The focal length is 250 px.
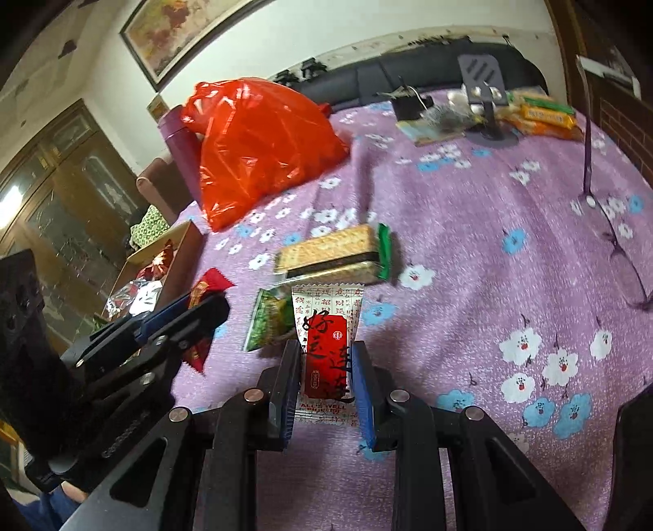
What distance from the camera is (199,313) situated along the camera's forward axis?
0.130 meters

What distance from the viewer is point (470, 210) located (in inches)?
7.45

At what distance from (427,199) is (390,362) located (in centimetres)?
16.2

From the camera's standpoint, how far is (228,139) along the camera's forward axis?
0.939 feet

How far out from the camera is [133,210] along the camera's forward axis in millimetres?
2530

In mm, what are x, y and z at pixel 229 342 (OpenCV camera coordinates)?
(-86, 56, 215)

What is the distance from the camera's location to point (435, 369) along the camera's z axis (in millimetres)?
132

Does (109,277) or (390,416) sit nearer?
(390,416)

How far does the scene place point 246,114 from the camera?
276 millimetres

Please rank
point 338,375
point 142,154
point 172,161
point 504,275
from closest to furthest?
point 338,375, point 504,275, point 172,161, point 142,154

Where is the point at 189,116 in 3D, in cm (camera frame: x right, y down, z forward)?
(-23.1, -28.8, 32.2)

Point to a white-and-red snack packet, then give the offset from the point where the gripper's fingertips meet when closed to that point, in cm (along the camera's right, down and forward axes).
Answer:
[327, 351], offset (0.1, -0.3, -1.4)

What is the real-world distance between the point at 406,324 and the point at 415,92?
39.3 cm

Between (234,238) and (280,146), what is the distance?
0.473ft

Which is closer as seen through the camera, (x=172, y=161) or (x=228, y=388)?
(x=228, y=388)

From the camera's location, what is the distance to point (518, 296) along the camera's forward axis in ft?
0.426

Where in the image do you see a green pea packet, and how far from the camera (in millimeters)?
[269, 317], 179 millimeters

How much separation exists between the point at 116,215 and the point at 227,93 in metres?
3.284

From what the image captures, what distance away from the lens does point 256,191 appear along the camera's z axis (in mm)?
341
